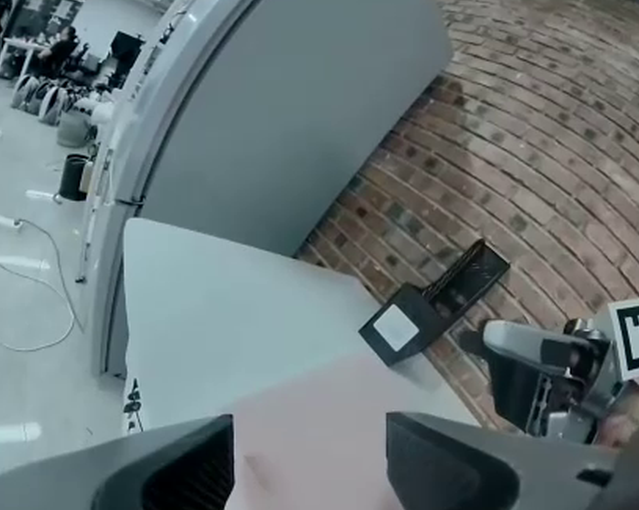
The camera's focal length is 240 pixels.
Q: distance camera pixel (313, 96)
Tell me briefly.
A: In this image, the depth of pixel (313, 96) is roughly 489 mm.
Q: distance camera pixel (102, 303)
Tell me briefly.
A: In this image, the depth of pixel (102, 303) is roughly 434 mm.
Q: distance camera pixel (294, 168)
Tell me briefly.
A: In this image, the depth of pixel (294, 168) is roughly 586 mm.
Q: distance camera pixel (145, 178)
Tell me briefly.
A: In this image, the depth of pixel (145, 178) is roughly 388 mm.
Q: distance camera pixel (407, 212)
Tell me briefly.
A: In this image, the depth of pixel (407, 212) is roughly 670 mm.
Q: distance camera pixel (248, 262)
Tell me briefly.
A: In this image, the depth of pixel (248, 262) is roughly 369 mm.
